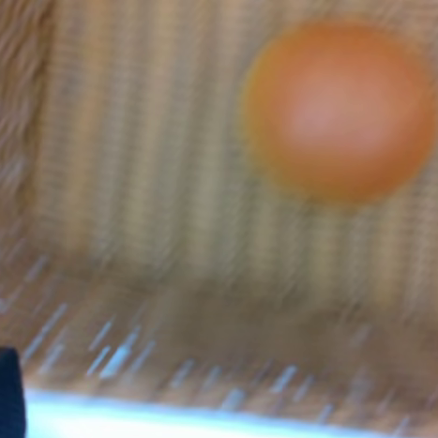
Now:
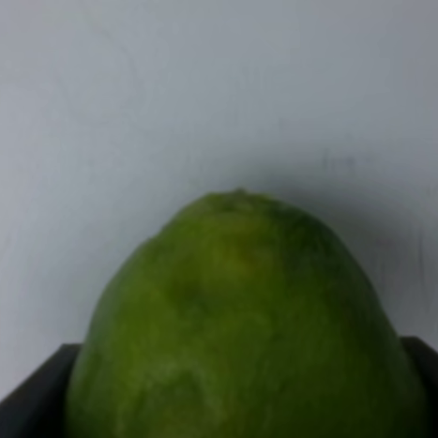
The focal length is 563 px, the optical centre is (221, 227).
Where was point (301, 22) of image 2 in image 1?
out of view
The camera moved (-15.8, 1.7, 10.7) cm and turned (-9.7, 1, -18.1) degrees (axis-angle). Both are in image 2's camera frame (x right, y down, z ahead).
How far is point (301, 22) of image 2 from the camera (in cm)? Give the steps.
Same point in image 1: out of view, so can't triangulate
Depth ≈ 12.3 cm
